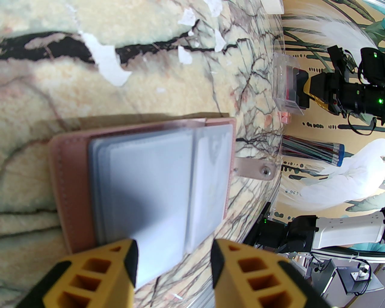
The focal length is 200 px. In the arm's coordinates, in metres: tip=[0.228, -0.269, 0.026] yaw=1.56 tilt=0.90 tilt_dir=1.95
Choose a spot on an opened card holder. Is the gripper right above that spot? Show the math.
Opened card holder: at (66, 186)
Where the gripper would land: (147, 232)
Error right in the image ≈ -0.038 m
Error up in the image ≈ 0.035 m
Image right, in the arm's axes = (cos(yaw), sin(yaw)) = (cos(1.56), sin(1.56)) = (0.011, 1.000)
Image up, in the arm's axes = (-sin(yaw), cos(yaw)) = (-1.000, 0.011)
Move = error right × image right + error up × image up = -0.038 × (0.011, 1.000) + 0.035 × (-1.000, 0.011) = (-0.035, -0.038) m
Goal = tip + move = (0.228, -0.269) + (-0.035, -0.038) = (0.193, -0.307) m
Length of the move = √((-0.035)² + (-0.038)²) = 0.052 m
Lined up (within 0.02 m)? 0.052 ≥ 0.02, so no
